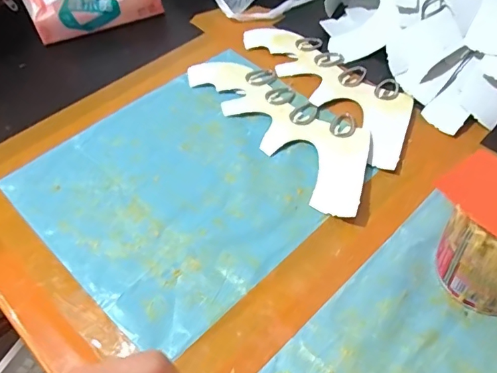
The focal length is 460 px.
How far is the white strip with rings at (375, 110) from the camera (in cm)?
43.4
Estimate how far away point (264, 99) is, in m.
0.398
